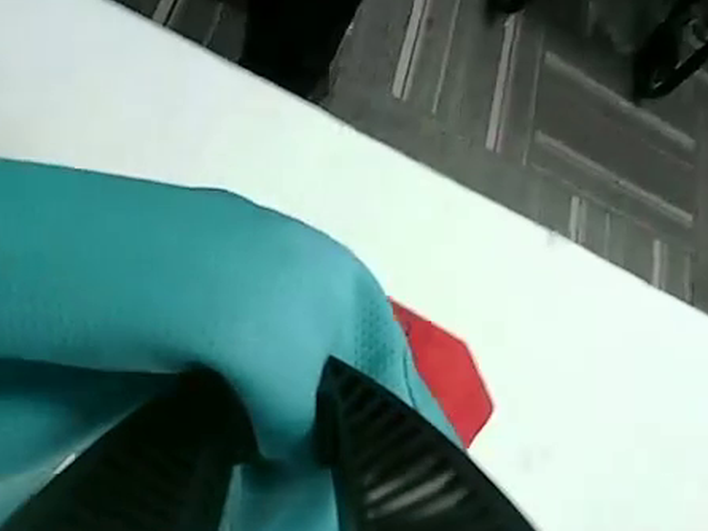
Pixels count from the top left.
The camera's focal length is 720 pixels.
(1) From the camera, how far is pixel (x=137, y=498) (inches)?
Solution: 3.7 in
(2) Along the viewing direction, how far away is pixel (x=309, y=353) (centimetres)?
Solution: 13.2 cm
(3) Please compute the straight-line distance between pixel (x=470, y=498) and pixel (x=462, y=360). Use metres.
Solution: 0.296 m
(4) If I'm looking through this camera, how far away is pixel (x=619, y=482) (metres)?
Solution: 0.438 m
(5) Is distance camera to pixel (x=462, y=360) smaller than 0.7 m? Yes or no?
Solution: yes
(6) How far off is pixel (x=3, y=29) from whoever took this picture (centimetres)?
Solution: 36.4 cm
